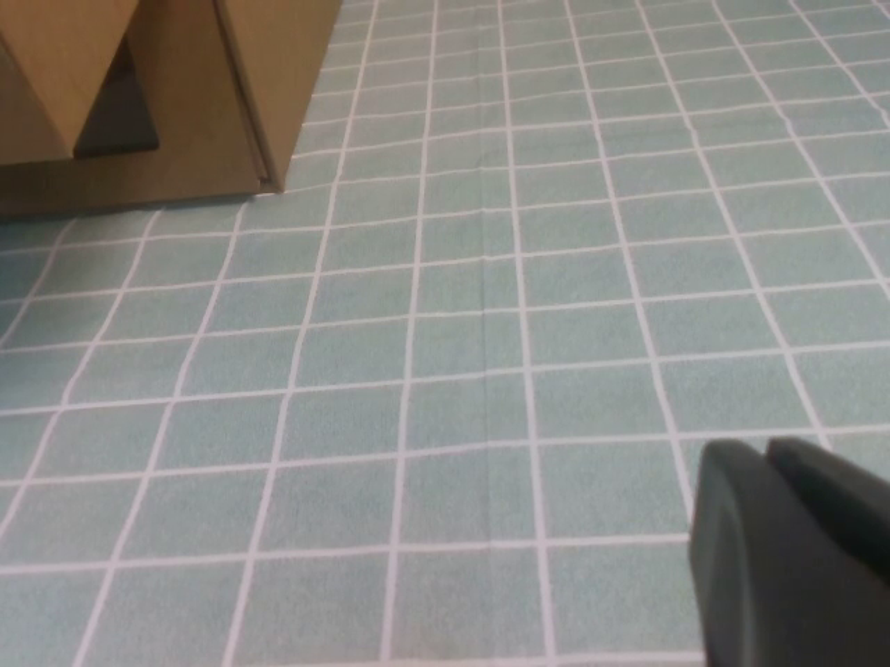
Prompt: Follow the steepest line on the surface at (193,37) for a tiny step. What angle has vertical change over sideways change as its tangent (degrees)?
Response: 89

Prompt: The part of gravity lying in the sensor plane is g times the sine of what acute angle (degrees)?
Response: 50

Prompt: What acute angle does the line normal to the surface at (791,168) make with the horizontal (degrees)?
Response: 90

